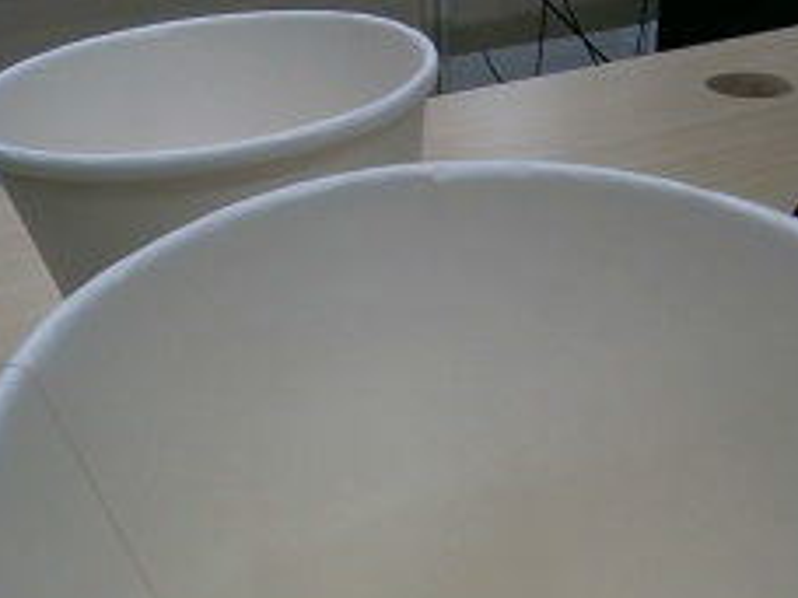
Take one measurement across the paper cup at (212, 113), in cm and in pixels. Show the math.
True size ≈ 8.1 cm
Edges: (7, 191), (419, 35)
Apparent size = √((419 - 7)² + (191 - 35)²) = 441 px
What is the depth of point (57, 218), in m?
0.119
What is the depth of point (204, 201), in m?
0.113
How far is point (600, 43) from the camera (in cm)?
175.4
